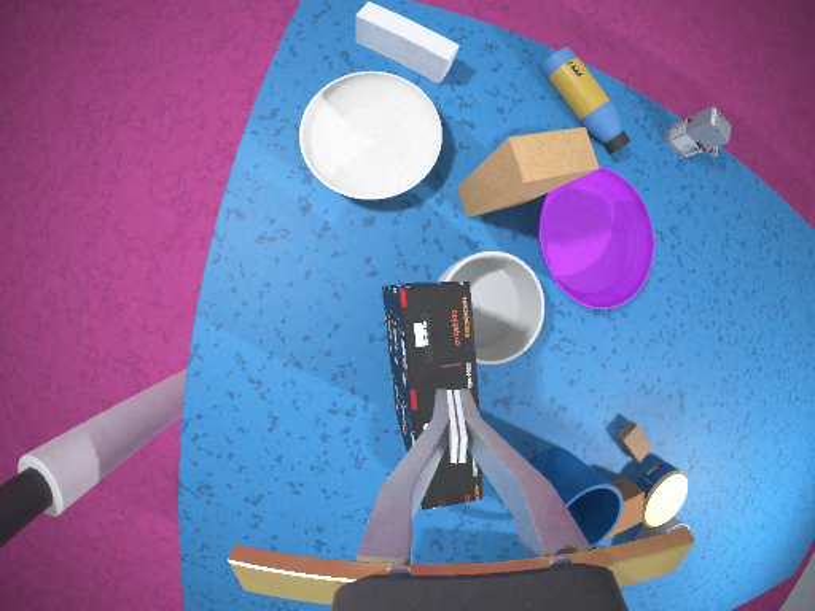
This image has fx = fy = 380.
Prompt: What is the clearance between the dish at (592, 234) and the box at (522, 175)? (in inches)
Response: 0.3 inches

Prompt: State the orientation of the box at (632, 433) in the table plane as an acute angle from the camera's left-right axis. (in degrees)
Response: 47 degrees

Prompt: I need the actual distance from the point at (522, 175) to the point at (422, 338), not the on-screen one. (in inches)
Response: 4.7 inches

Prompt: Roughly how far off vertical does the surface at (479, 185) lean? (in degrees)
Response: 0 degrees

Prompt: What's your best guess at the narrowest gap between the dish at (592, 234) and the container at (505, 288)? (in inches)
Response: 0.8 inches

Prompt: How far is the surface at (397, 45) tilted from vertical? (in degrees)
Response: 0 degrees

